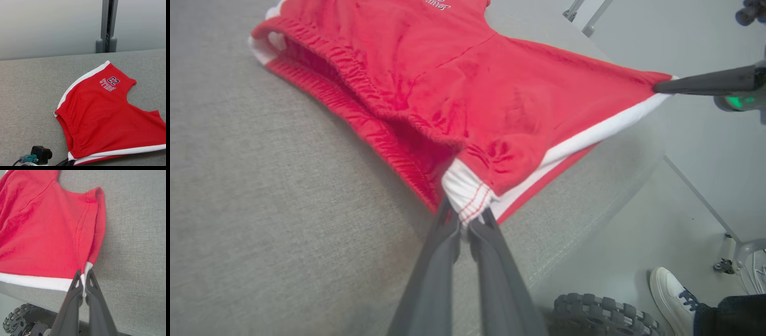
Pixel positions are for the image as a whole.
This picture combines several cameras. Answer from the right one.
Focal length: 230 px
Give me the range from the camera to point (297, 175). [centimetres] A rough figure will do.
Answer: 13 cm.
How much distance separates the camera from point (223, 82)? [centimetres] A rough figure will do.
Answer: 13 cm.
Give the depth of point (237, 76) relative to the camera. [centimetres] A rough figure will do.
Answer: 13 cm.
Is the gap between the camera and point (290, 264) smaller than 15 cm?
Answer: Yes.
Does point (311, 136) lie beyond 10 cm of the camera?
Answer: Yes.
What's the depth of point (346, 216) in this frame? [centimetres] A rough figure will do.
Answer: 13 cm.
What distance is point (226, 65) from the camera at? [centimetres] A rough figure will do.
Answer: 13 cm.
